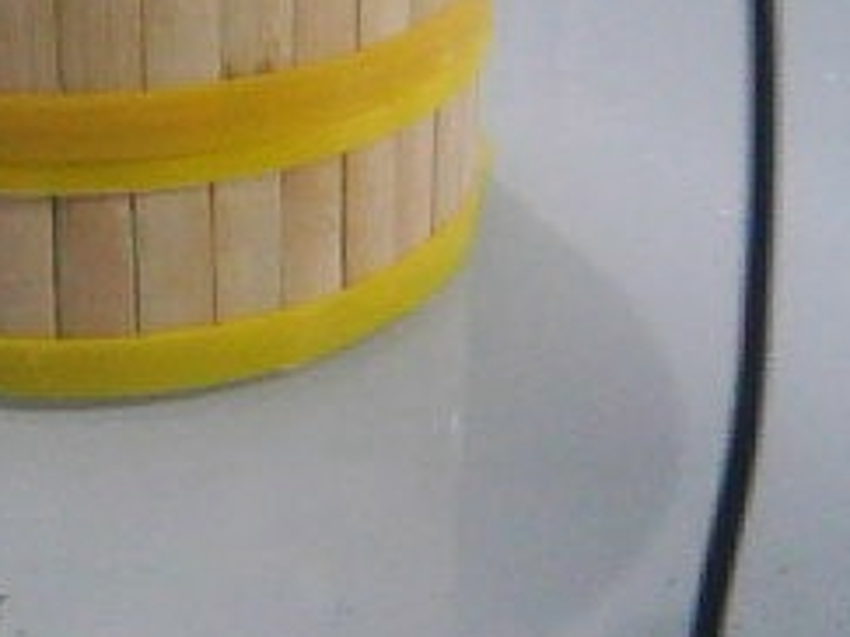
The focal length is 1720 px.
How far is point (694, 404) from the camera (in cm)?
40.6
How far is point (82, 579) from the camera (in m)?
0.351
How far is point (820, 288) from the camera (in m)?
0.453
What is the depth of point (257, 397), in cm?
40.9
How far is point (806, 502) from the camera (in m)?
0.372
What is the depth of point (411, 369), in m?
0.420
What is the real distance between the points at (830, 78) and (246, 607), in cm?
32.2
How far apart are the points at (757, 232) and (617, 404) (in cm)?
9.6
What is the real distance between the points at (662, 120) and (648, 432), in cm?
16.7
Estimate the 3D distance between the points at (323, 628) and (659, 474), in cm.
9.1
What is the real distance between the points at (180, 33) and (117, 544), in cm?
10.9
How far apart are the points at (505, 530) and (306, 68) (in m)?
0.108
